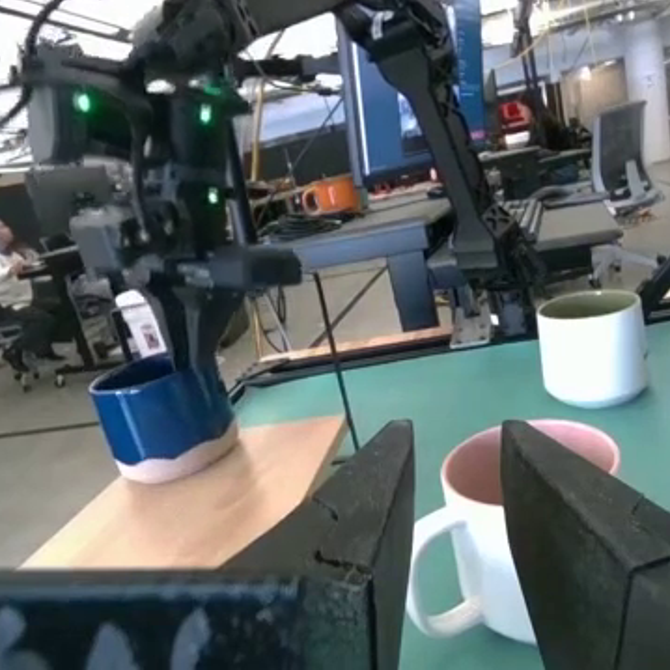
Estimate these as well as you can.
L/R offset to the blue mug located at (161, 418) from the tips? (in centimeters) Answer in a sentence. The side offset from the fingertips to the blue mug located at (161, 418) works out to 20.7 centimeters to the left.
